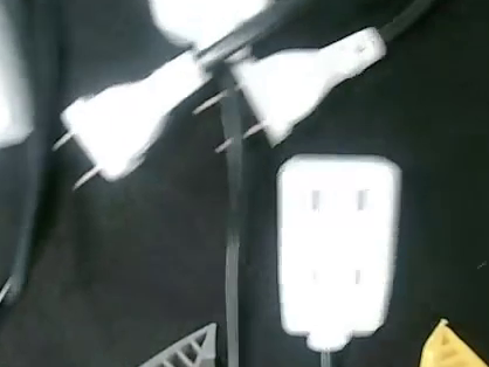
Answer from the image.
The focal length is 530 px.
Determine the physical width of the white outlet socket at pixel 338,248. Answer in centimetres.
About 3.5 cm across.
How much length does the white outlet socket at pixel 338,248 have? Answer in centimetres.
That's around 6.0 cm.
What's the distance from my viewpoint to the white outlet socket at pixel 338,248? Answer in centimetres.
Depth: 15.7 cm.
